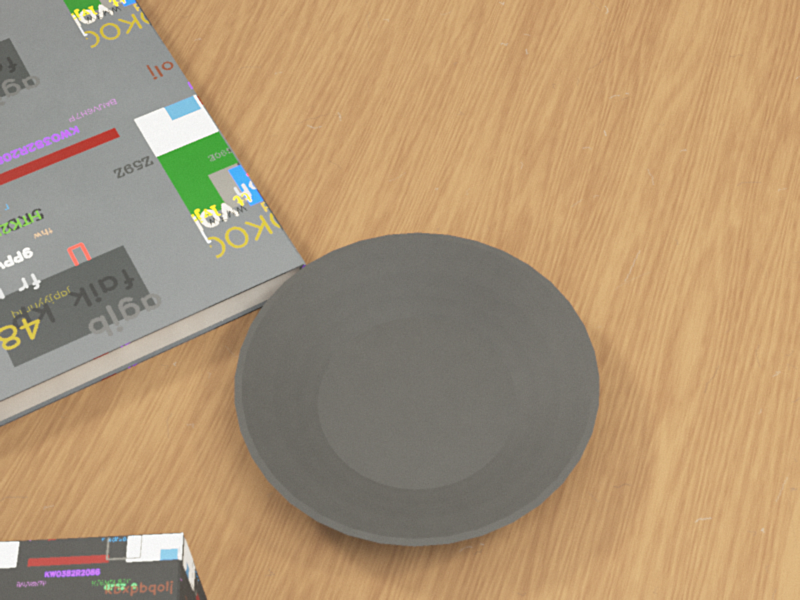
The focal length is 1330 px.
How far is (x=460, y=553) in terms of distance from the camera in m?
0.516

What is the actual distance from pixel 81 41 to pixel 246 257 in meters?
0.163

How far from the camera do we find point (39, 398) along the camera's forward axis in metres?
0.555

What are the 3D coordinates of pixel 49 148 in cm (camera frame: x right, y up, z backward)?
(-16.3, 7.1, -61.7)

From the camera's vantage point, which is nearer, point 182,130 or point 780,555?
point 780,555

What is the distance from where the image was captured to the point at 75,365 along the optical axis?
0.549m

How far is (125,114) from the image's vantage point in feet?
2.062

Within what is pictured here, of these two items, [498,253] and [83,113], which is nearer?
[498,253]

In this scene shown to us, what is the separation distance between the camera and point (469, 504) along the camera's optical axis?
514 mm

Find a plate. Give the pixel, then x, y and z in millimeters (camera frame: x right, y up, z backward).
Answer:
(417,389), at (7, -37, -554)

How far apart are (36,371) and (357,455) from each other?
137 mm

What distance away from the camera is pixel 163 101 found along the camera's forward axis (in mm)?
633

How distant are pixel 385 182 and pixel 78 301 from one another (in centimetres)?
15.3

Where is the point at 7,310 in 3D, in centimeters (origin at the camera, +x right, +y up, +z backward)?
(-16.7, -0.4, -56.5)

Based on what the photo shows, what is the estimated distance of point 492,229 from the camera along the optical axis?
1.990ft

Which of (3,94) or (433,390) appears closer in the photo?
(433,390)

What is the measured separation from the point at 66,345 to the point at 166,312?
43mm

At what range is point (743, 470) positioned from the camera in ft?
1.752
